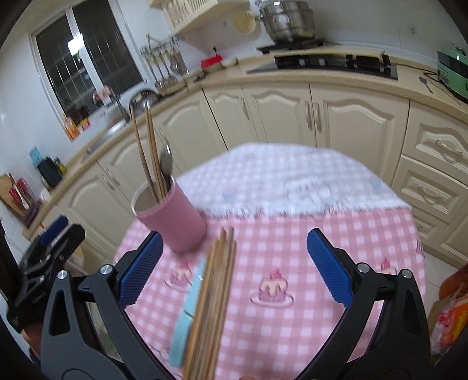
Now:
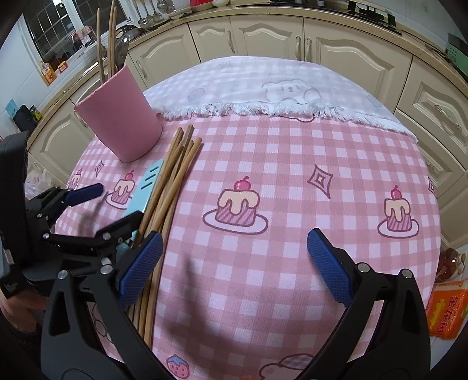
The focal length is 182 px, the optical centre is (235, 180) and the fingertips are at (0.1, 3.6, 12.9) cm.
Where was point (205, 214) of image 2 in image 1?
[251, 295]
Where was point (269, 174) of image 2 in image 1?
[293, 266]
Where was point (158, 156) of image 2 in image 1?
[208, 251]
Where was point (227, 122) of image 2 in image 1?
[260, 224]
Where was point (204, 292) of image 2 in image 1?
[253, 343]
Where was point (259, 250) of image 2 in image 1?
[288, 316]
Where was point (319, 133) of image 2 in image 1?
[329, 228]
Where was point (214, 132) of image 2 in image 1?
[251, 233]
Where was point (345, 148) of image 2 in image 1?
[348, 238]
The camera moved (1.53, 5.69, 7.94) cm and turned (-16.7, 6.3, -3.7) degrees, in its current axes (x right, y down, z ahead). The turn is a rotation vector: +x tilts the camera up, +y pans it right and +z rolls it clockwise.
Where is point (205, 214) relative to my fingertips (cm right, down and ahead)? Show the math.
In image 1: (251, 295)
Lens distortion: too large to triangulate
Depth: about 15.5 cm
Right of the camera = (x - centre x) * depth / focal length = (205 - 235) * 15.5 / 182 = -2.6 cm
Down from the camera = (y - centre y) * depth / focal length = (214 - 180) * 15.5 / 182 = 2.9 cm
Offset = (right, down, depth) - fingertips = (-2.6, 2.9, 15.5) - (0.1, 3.6, 12.9) = (-2.7, -0.7, 2.6) cm
Would closing now pinch that exact spot? no
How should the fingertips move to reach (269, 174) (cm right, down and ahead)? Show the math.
In image 1: (293, 266)
Lens distortion: too large to triangulate
Depth: about 16.3 cm
Right of the camera = (x - centre x) * depth / focal length = (269 - 235) * 16.3 / 182 = 3.0 cm
Down from the camera = (y - centre y) * depth / focal length = (174 - 180) * 16.3 / 182 = -0.5 cm
Offset = (right, down, depth) - fingertips = (3.0, -0.5, 16.3) - (0.1, 3.6, 12.9) = (2.9, -4.1, 3.4) cm
Would closing now pinch that exact spot? no
